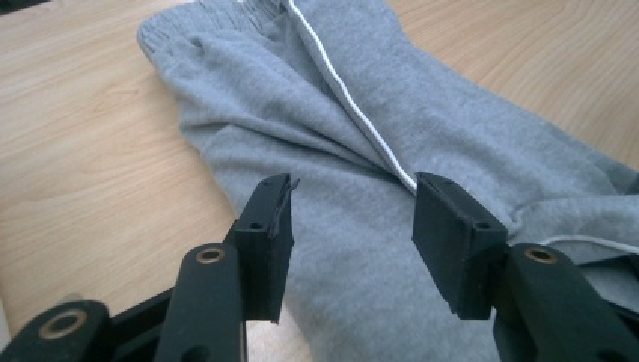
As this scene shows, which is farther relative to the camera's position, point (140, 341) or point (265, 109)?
point (265, 109)

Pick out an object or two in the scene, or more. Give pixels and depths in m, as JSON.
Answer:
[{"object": "grey cloth", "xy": [332, 136], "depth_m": 0.174}]

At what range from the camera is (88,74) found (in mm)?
254

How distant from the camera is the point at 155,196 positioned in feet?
0.622

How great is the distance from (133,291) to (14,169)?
12.4cm

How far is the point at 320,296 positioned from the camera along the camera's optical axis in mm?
132

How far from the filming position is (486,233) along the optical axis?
7.0 cm

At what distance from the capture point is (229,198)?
174 mm

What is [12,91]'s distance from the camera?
0.797 feet

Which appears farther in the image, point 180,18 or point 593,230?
point 180,18

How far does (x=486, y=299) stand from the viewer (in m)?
0.074

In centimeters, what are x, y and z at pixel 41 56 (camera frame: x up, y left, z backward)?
(10.3, 23.0, -26.8)

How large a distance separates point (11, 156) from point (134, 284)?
133 mm

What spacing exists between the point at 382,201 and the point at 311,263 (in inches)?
1.90

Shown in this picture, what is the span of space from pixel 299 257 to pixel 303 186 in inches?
1.55

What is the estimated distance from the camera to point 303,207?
166mm

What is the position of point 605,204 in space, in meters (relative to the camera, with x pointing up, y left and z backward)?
(-0.011, -0.129, -0.147)

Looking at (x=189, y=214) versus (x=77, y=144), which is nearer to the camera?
(x=189, y=214)
